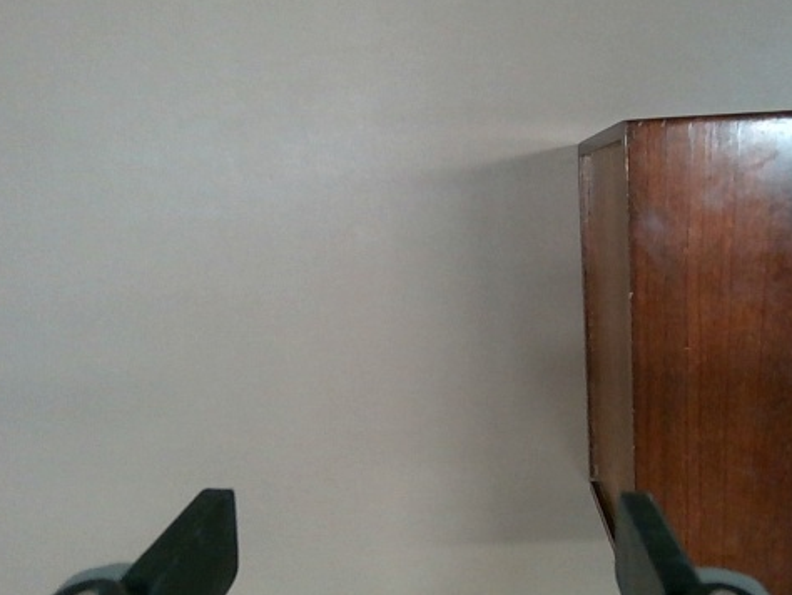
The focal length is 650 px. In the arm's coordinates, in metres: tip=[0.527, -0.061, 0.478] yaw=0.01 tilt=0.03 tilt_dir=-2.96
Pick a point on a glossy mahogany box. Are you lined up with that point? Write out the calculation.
Glossy mahogany box: at (789, 266)
Where the gripper would land: (473, 298)
Error right in the picture ~ 0.212 m
Error up in the picture ~ 0.043 m
Picture right, in the arm's axes = (cos(yaw), sin(yaw)) = (cos(0.01), sin(0.01)) = (1.000, 0.010)
Picture up, in the arm's axes = (-sin(yaw), cos(yaw)) = (-0.010, 1.000)
Move = error right * picture right + error up * picture up = 0.212 * (1.000, 0.010) + 0.043 * (-0.010, 1.000) = (0.212, 0.045) m
Target = tip + move = (0.527, -0.061) + (0.212, 0.045) = (0.739, -0.016) m
Length of the move = sqrt(0.212**2 + 0.045**2) = 0.217 m
Lined up (within 0.02 m)? 0.217 >= 0.02, so no
